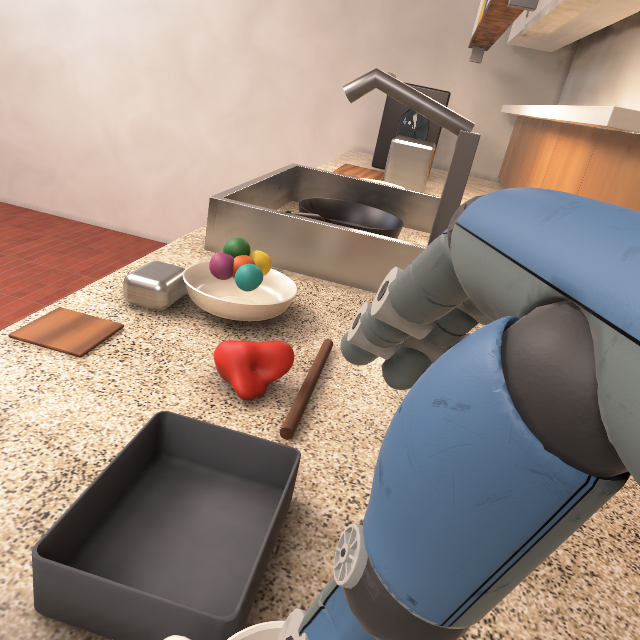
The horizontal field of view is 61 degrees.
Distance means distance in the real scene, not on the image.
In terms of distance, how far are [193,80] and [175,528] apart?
3.454 metres

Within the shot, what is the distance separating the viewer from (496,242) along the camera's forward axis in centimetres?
15.1

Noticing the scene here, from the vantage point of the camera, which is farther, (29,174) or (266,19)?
(29,174)

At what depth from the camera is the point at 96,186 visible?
3786mm

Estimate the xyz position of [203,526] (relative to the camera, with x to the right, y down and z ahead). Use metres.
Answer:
(-0.098, 0.173, 0.451)

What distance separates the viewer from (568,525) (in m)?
0.115

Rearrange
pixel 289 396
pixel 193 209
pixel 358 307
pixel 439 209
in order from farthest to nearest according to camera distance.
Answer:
pixel 193 209 → pixel 439 209 → pixel 358 307 → pixel 289 396

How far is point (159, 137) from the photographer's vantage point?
140.31 inches

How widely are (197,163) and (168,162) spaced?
20.8 cm

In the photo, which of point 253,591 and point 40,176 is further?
point 40,176

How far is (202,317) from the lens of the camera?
81.6 cm

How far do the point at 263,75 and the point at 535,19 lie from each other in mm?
1786

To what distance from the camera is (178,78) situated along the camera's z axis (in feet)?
11.151

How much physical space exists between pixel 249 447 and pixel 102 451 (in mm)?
145

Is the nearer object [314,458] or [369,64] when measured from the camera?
[314,458]

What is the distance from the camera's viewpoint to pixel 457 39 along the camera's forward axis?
3.010m

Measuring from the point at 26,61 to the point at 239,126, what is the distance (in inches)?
59.52

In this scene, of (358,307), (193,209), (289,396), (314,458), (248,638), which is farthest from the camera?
(193,209)

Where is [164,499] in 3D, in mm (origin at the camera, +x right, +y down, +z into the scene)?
(-136, 157, 470)

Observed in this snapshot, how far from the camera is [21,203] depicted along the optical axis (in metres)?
3.958

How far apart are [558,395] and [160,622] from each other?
32.3 centimetres

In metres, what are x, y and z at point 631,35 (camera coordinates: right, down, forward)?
(1.192, -1.088, 2.056)

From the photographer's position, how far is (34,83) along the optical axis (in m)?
3.602
